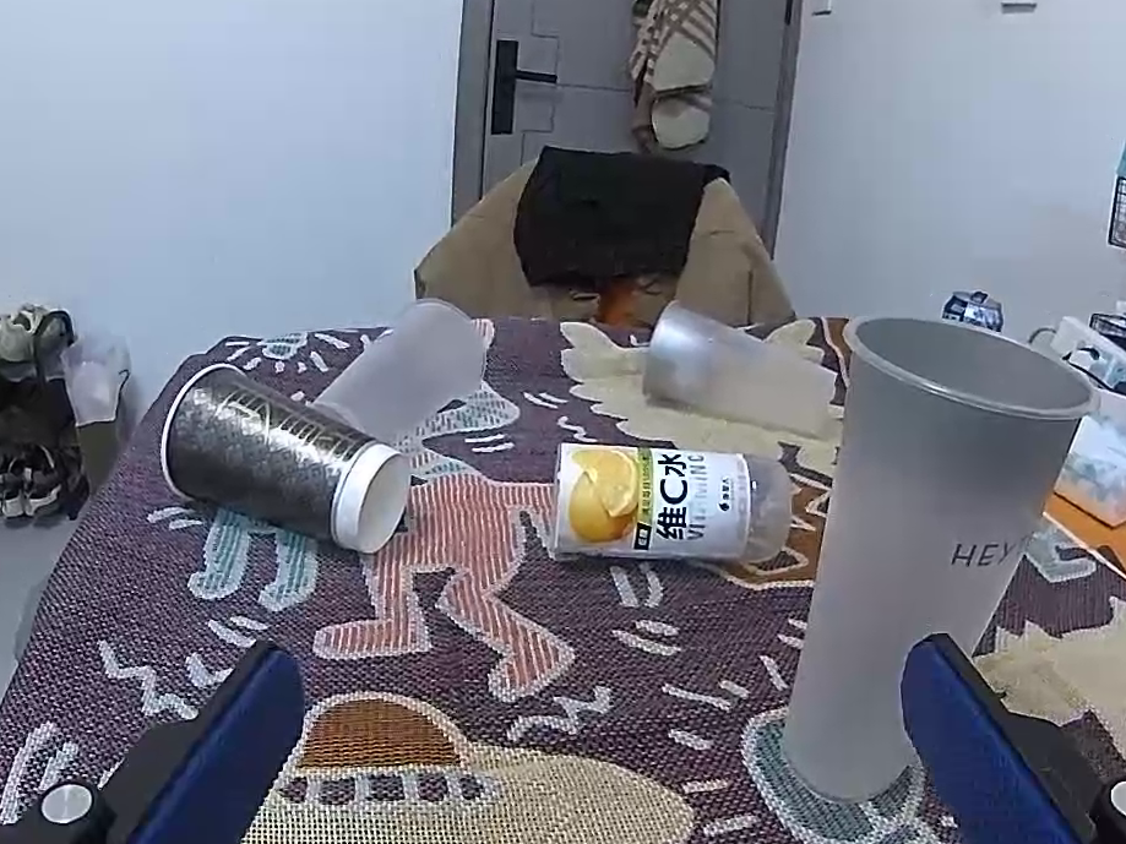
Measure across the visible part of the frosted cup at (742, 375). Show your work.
Actual size ≈ 7.1 cm
Edges: (730, 419), (753, 337)
Size in the image = √((753 − 730)² + (419 − 337)²) = 85 px
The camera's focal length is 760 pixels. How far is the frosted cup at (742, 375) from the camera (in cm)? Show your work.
Distance = focal length × actual size / size in the image = 760 × 7.1 / 85 = 63.5 cm
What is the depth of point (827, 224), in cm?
181.9
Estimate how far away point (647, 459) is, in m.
0.413
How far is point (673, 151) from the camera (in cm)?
181.5
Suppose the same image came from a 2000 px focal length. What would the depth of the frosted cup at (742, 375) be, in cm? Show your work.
Distance = focal length × actual size / size in the image = 2000 × 7.1 / 85 = 167.1 cm
